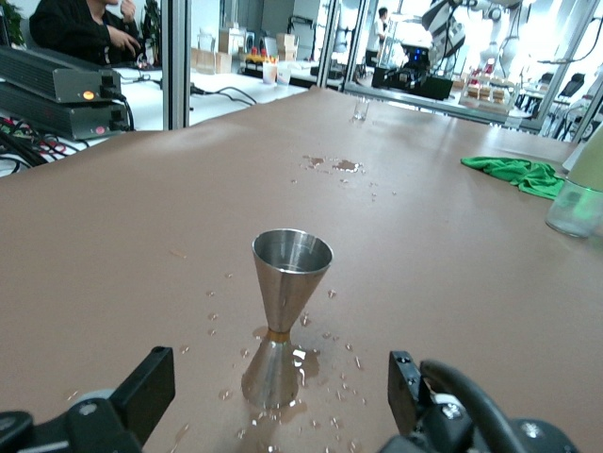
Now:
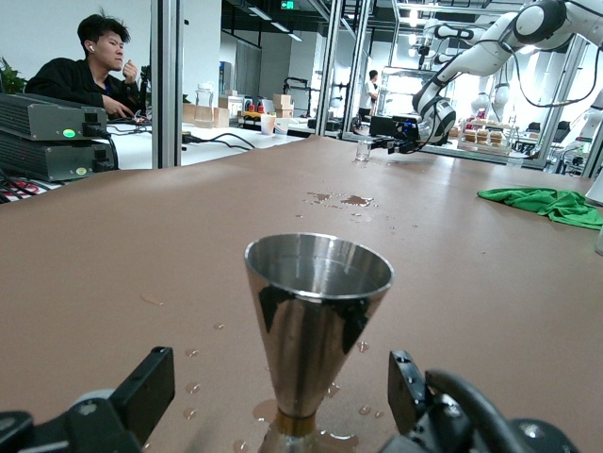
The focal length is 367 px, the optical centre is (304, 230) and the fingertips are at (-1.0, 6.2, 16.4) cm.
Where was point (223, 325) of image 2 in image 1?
[232, 274]
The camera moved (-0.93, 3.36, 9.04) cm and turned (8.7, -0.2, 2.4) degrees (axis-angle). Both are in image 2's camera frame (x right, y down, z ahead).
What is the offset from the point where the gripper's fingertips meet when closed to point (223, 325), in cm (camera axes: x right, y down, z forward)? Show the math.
In image 1: (232, 274)
Lens distortion: small
Without the rotation = (232, 274) rotated by (-8.7, 0.2, -2.4) degrees = (234, 335)
Shift in x = 234 - 223 = 11 px
Pixels from centre = 234 - 304 = -70 px
Depth = (focal length * move right - pixels from centre * move ahead) / shift = (367 * (-0.93) - (-70) * 9.04) / 11 = (-341.31 - (-632.8)) / 11 = 291.49 / 11 = 26.5 cm
Right of the camera = (x - centre x) * depth / focal length = (223 - 304) * 26.5 / 367 = -5.8 cm
Down from the camera = (y - centre y) * depth / focal length = (325 - 230) * 26.5 / 367 = 6.9 cm
From the fingertips = (right, down, depth) - fingertips = (-5.8, 6.9, 26.5) - (-1.0, 6.2, 16.4) = (-4.8, 0.7, 10.1) cm
If I closed now, would that point be between the fingertips? no
